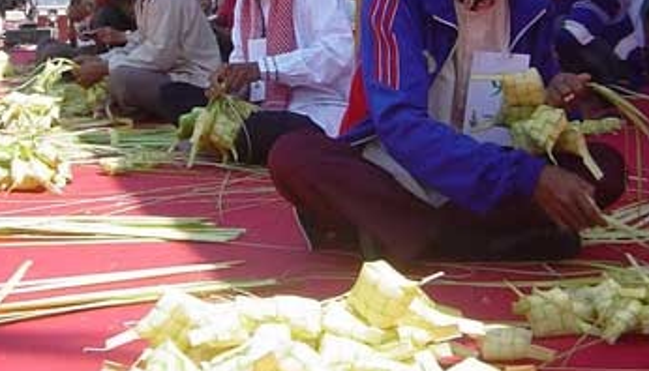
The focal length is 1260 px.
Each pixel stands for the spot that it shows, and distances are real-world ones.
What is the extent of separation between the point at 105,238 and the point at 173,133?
6.97ft

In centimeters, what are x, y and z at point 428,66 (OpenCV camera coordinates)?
(23, -27, 283)

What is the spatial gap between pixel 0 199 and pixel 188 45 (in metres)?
1.76

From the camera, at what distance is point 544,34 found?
9.80 feet

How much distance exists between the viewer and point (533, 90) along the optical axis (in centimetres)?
272

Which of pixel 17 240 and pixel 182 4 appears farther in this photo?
pixel 182 4

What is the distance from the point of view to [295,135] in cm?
299

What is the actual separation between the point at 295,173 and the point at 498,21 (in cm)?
59

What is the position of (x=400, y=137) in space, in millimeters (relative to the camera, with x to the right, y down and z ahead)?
(160, -101, 2662)

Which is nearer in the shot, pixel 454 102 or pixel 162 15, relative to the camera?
pixel 454 102

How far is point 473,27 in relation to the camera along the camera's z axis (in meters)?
2.89

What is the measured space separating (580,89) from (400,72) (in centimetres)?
40

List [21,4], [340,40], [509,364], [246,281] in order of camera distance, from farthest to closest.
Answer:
[21,4] > [340,40] > [246,281] > [509,364]

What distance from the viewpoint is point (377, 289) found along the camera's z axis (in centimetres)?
215

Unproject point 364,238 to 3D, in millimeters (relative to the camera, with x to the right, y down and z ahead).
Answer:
(91, 121, 2872)

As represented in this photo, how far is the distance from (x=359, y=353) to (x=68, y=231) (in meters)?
1.60

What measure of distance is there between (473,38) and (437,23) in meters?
0.13

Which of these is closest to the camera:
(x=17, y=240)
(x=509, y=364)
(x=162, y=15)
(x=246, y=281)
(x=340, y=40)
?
(x=509, y=364)

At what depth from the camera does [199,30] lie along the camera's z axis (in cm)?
576

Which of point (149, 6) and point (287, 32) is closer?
point (287, 32)

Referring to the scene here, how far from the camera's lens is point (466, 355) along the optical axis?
2262mm

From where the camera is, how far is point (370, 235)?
9.29 ft

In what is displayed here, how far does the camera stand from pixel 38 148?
173 inches
